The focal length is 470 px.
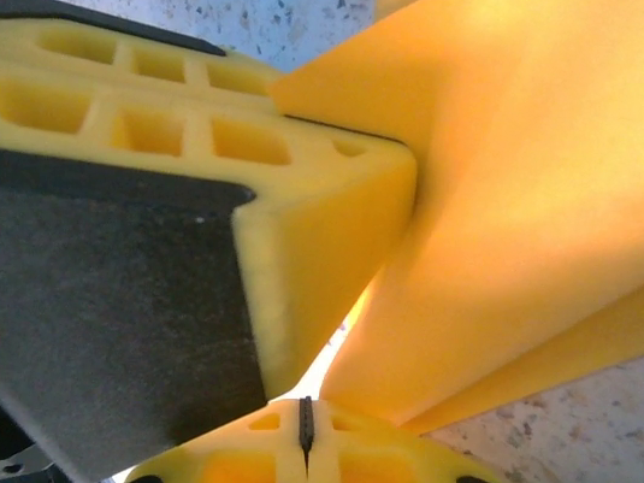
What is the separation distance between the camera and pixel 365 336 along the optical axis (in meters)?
0.089

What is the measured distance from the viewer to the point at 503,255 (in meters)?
0.066

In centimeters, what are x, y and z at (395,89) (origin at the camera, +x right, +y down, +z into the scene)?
(1.0, -2.1, 6.7)

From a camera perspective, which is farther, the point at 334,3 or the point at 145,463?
the point at 334,3

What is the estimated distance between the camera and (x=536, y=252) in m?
0.063

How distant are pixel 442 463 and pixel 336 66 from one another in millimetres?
57

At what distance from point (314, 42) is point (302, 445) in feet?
0.250

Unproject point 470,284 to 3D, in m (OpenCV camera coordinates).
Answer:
(0.022, 0.006, 0.070)

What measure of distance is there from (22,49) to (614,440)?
0.302 feet

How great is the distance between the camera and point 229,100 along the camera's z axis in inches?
2.57

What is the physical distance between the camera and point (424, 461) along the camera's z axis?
6.6 centimetres

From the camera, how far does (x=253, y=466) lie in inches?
2.73

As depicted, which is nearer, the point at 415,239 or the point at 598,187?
the point at 598,187

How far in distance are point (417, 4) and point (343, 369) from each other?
0.067 metres

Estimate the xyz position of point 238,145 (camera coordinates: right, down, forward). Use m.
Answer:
(-0.011, -0.013, 0.062)

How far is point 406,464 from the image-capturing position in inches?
2.70

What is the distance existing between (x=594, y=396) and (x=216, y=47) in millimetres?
79

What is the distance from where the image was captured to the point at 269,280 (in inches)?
2.00

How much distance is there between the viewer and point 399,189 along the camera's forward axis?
0.070 m

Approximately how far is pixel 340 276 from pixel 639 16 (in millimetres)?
44
